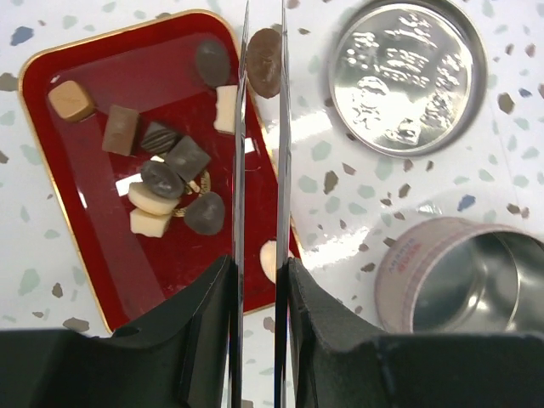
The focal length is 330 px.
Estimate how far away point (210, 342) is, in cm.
9.0
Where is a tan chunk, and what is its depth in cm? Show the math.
Location: (70, 101)
Edges: (56, 111), (86, 91)
Span in the image = sqrt((86 - 56)**2 + (111 - 91)**2) = 36 px
Physical span ~ 2.7 cm
Distance from the camera = focal length * physical span / span in the image = 330 * 2.7 / 36 = 24.8 cm
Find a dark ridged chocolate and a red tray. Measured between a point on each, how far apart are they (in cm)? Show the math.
Dark ridged chocolate: pixel (159, 139), depth ~ 25.5 cm
Red tray: pixel (138, 67), depth ~ 26.5 cm
Gap in the image plane ~ 6.4 cm
Depth gap = 26.5 - 25.5 = 1.0 cm
Straight-line distance = sqrt(gap in the image plane**2 + depth gap**2) = sqrt(6.4**2 + 1.0**2) = 6.5 cm
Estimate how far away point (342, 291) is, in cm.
29.7
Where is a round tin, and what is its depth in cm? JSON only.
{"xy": [409, 67], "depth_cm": 28.5}
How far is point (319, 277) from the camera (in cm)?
29.4
